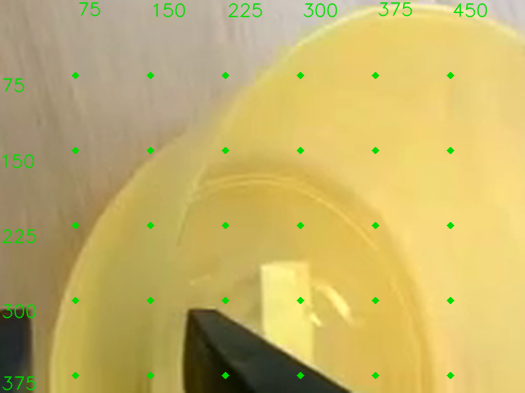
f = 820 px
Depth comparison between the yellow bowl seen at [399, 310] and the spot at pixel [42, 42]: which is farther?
the yellow bowl seen at [399, 310]
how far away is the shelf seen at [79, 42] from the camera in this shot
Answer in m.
0.151 metres
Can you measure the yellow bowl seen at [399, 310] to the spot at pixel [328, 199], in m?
0.031 metres
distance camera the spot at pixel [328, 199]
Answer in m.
0.170 metres
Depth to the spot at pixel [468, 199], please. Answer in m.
0.176 metres
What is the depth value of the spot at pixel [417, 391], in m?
0.187 metres
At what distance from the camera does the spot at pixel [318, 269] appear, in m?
0.171 metres
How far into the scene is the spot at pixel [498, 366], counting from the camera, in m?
0.187 metres
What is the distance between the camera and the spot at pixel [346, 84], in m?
0.156 metres
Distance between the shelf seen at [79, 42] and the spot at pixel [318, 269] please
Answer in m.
0.065 metres
